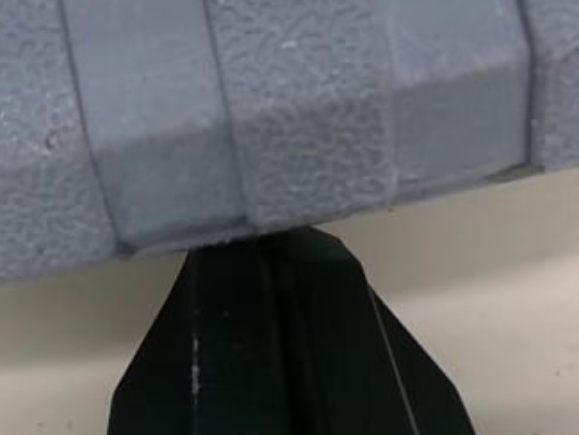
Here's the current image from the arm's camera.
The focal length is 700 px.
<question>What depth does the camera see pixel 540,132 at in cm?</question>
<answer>Approximately 6.8 cm</answer>
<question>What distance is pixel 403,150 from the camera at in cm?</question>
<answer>Approximately 6.6 cm</answer>
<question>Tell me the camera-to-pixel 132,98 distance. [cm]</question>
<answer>Approximately 5.9 cm</answer>
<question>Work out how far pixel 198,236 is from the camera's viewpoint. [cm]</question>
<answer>Approximately 6.6 cm</answer>
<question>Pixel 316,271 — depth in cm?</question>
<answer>Approximately 7.1 cm</answer>
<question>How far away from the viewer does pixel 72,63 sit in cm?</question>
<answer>Approximately 5.9 cm</answer>
